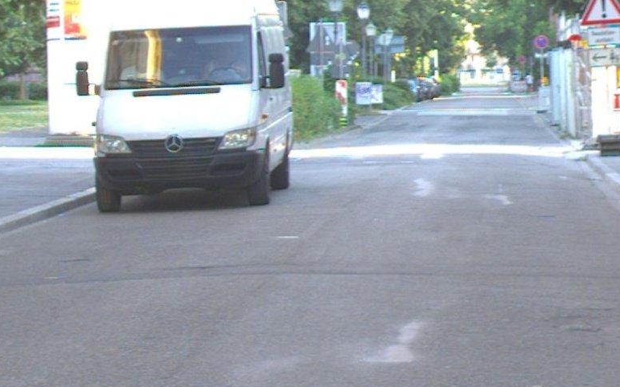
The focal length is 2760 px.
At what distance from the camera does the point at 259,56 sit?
31.6 meters

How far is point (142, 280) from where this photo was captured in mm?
20078

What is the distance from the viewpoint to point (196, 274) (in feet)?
67.7

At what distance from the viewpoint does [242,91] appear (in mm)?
30253

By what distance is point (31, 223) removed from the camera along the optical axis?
27.5m

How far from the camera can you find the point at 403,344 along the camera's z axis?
1512 centimetres
